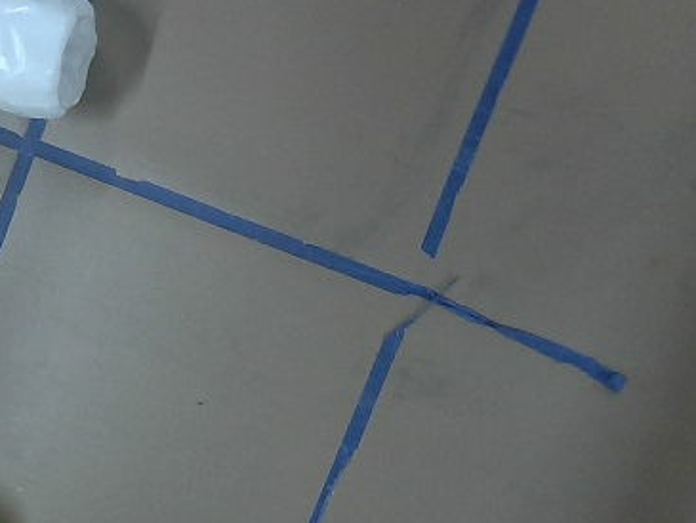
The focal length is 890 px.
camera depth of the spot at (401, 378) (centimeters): 53.1
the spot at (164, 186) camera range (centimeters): 51.6
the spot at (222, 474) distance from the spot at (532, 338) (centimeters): 20.2
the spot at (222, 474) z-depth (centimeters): 53.4
